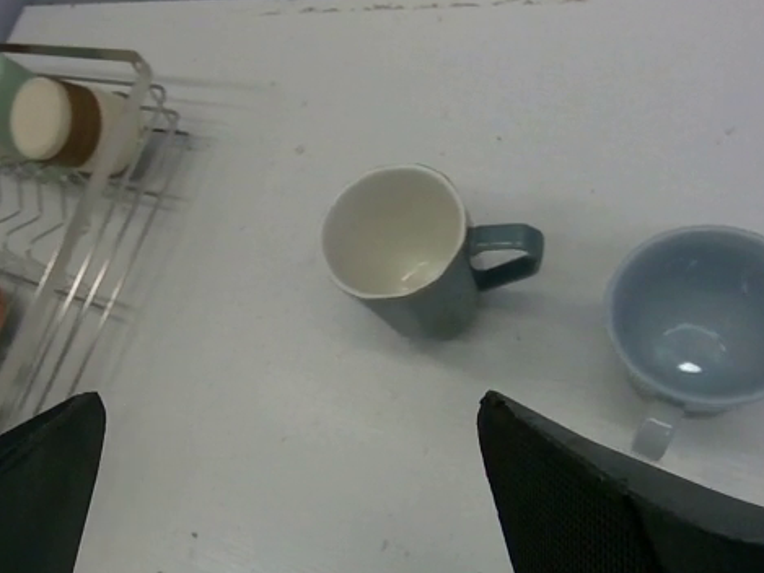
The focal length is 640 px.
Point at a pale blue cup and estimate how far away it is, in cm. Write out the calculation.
Pixel: (706, 318)
Edges: (703, 225), (703, 412)
Apparent size = 412 - 225 = 187 px
Real size ≈ 8.9 cm
Depth = focal length · real size / apparent size = 640 · 8.9 / 187 = 30.5 cm
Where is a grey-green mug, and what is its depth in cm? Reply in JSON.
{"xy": [403, 254], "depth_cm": 37.6}
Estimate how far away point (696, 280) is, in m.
0.314
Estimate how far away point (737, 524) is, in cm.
6.8
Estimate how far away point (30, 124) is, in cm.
51.1
